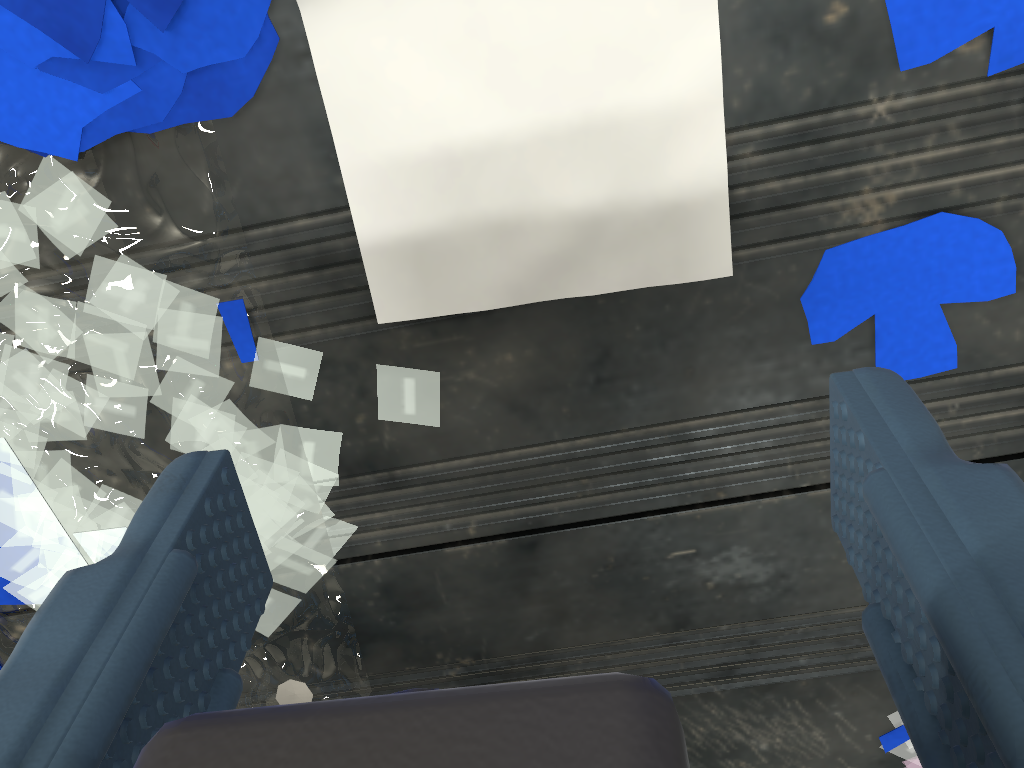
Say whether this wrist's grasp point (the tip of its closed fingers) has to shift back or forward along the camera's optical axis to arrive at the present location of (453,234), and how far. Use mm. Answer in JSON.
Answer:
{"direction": "forward", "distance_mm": 129}

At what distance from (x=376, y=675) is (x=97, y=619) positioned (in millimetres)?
268

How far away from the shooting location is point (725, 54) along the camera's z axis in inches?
10.26

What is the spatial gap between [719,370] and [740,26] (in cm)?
10.4

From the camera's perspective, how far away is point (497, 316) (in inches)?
11.76

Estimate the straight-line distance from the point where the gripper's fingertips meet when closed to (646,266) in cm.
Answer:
14.6

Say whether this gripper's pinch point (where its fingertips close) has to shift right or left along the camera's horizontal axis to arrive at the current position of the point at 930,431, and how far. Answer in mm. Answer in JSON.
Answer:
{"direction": "right", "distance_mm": 52}

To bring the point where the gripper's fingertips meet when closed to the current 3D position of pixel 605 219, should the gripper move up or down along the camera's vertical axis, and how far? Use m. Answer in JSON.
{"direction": "up", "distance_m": 0.065}

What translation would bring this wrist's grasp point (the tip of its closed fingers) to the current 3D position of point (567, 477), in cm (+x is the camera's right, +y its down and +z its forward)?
(1.5, 1.5, 16.9)

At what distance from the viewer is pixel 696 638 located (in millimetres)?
358

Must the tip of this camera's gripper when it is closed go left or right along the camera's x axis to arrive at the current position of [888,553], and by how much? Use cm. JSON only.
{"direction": "right", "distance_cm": 4.5}

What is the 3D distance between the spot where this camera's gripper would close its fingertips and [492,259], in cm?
14.3

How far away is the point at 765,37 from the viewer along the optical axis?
258mm

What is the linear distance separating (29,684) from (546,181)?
0.664 ft

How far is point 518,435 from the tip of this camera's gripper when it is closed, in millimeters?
161

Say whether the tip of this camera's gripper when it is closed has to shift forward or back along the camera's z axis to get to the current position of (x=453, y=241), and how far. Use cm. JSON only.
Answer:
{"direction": "forward", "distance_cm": 13.0}

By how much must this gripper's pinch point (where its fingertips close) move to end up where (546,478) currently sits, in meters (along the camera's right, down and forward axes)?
(0.008, 0.016, 0.169)

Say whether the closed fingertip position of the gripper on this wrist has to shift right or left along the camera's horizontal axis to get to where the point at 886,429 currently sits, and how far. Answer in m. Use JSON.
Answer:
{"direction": "right", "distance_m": 0.047}

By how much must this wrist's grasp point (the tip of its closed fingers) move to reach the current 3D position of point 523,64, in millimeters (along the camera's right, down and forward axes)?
(0, -104, 106)

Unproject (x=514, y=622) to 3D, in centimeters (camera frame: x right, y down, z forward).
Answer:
(0.1, 8.9, 35.7)
